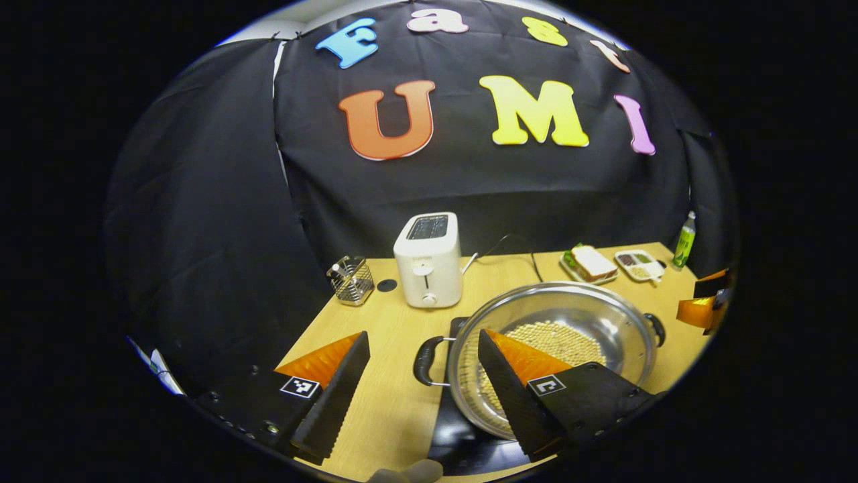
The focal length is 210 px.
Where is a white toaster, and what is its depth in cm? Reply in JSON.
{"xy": [430, 258], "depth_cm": 37.7}
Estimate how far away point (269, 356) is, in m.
0.499
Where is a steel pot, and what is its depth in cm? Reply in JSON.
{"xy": [589, 315], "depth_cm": 24.3}
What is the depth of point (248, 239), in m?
0.486
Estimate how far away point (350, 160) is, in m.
0.590
